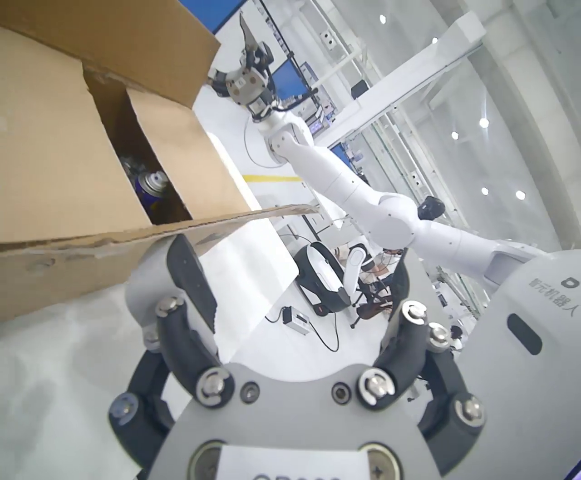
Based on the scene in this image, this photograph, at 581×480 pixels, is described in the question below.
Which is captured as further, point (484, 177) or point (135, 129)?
point (484, 177)

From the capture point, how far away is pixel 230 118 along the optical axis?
292.6 centimetres

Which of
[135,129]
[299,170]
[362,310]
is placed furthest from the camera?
[362,310]

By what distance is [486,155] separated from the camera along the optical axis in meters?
5.215

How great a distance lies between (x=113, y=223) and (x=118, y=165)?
63mm

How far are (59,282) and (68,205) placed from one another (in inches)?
3.32

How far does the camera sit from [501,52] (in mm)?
3603

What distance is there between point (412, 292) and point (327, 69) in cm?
702.1

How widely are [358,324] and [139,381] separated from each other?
3.194 metres

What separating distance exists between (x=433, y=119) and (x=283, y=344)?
6912mm

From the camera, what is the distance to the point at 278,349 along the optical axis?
1542 mm

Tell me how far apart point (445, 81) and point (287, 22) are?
4.110m

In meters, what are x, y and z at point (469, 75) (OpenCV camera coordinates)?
(3.977, -3.796, 4.570)

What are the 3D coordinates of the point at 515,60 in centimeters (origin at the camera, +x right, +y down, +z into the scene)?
(422.0, -346.4, 354.8)

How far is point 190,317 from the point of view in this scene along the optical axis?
0.076 meters

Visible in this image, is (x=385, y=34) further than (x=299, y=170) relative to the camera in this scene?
Yes

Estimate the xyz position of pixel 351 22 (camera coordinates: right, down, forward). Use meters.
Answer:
(1.321, -5.248, 4.875)

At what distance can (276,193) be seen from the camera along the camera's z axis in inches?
115.33

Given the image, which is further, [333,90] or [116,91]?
[333,90]

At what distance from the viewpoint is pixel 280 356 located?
152.3cm

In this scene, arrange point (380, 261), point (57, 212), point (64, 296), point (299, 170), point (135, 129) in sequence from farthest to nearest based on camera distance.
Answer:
point (380, 261) > point (299, 170) > point (135, 129) > point (64, 296) > point (57, 212)

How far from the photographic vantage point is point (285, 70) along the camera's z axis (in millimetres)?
3547

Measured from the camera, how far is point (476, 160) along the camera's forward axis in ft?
18.041
